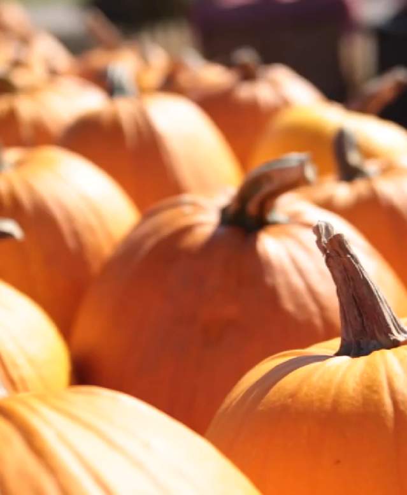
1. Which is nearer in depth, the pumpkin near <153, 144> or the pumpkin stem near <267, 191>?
pumpkin stem
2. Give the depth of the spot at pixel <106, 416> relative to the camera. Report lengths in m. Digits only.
1.23
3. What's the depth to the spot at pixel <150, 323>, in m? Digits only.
1.62
